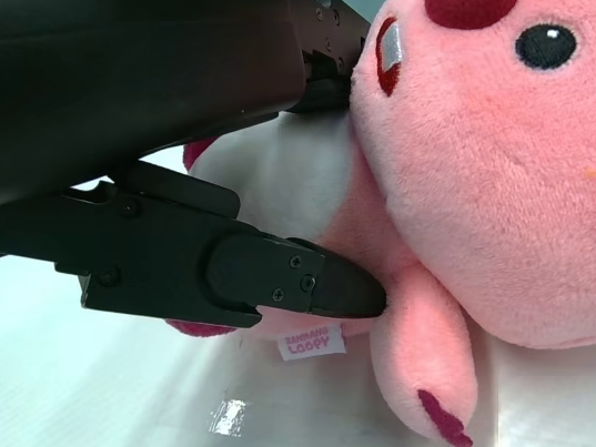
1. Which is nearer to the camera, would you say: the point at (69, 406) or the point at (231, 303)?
the point at (231, 303)
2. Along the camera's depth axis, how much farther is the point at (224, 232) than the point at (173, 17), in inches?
~1 inch
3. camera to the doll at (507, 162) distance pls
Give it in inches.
~3 inches
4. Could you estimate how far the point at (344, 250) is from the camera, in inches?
~4 inches
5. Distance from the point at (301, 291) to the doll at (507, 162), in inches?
~2 inches
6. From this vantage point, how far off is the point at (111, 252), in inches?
~3 inches
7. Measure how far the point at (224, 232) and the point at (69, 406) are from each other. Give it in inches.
~6 inches
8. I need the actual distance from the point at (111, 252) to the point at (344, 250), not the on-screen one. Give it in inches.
~2 inches
